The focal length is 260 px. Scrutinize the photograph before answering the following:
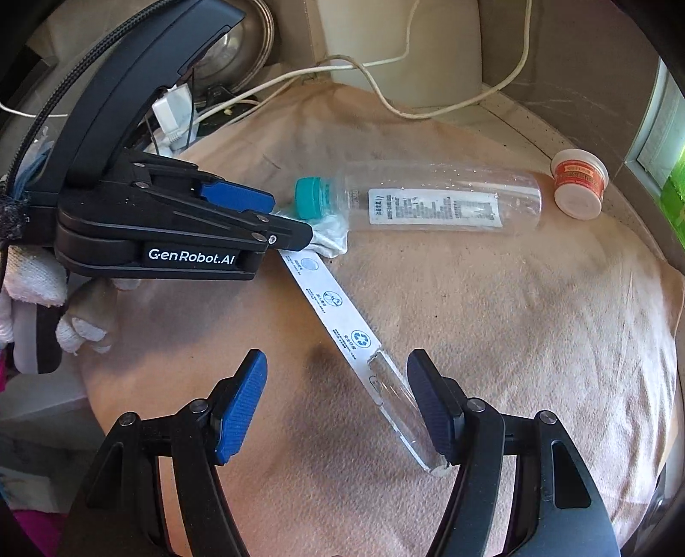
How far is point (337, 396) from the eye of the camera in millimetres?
140

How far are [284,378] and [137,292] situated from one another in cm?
16.5

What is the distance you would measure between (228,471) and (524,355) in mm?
196

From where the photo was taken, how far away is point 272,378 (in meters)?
0.150

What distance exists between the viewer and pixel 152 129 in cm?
29.4

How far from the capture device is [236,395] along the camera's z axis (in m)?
0.081

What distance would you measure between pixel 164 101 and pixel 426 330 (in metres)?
0.396

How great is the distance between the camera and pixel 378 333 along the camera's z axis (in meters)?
0.159

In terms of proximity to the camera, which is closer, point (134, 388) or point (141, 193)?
point (141, 193)

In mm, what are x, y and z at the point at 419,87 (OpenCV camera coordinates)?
(124, -299, 303)

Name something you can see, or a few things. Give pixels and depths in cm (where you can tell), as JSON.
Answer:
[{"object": "long white paper strip", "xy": [338, 312], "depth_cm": 15.3}, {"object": "small red-labelled tub", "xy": [577, 182]}]

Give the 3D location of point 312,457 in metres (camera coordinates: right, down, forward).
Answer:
(-0.014, 0.093, 0.120)

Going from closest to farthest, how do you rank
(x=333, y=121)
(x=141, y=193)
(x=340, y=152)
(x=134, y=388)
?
(x=141, y=193), (x=134, y=388), (x=340, y=152), (x=333, y=121)

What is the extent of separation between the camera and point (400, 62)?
26.5 centimetres

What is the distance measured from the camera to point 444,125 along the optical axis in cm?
25.4

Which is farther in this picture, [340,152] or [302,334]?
[340,152]

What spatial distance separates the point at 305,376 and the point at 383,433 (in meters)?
0.056

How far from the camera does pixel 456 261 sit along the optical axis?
7.09 inches
